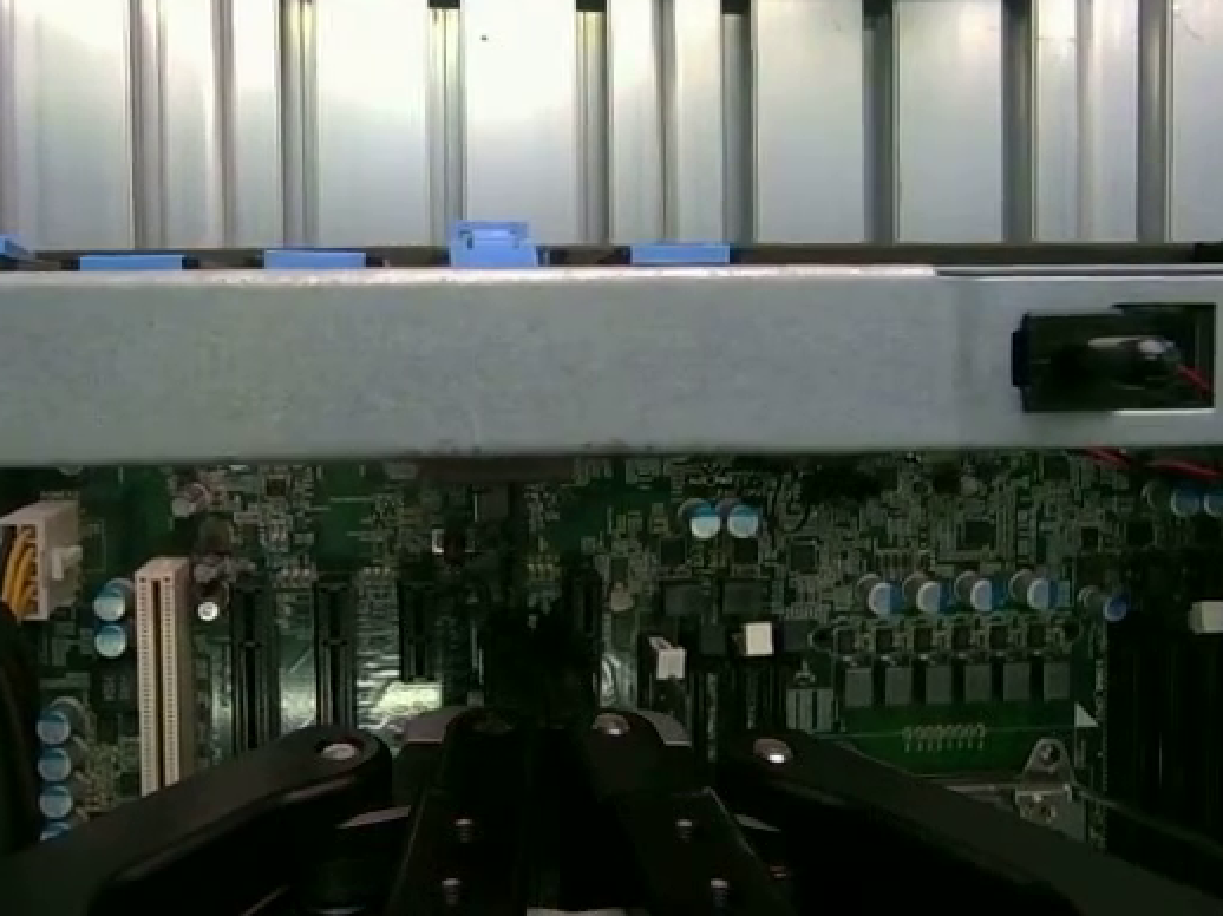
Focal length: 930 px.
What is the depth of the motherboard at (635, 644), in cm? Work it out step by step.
True size ≈ 27.4 cm
Endpoints: (36, 640), (1108, 648)
Size in the image = sqrt((1108 - 36)^2 + (648 - 640)^2) = 1072 px
Distance from the camera = focal length * true size / size in the image = 930 * 27.4 / 1072 = 23.8 cm
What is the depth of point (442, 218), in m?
0.250
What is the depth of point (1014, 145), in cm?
25.7
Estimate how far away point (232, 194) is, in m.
0.246
